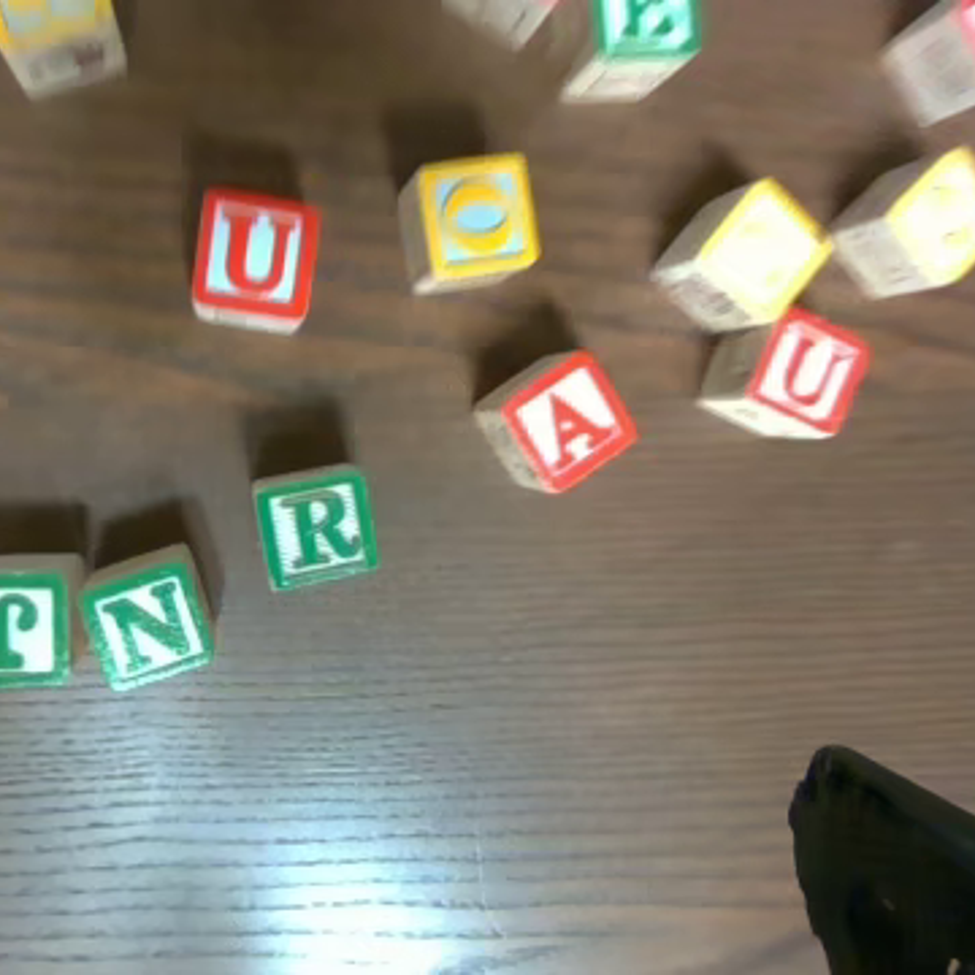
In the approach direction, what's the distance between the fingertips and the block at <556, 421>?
15.6 cm
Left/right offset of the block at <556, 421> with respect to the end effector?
Right: 5.4 cm
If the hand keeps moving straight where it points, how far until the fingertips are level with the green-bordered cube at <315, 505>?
13.9 cm
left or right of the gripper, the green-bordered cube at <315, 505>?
Left
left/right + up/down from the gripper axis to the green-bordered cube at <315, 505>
Left: 1.2 cm; down: 3.5 cm
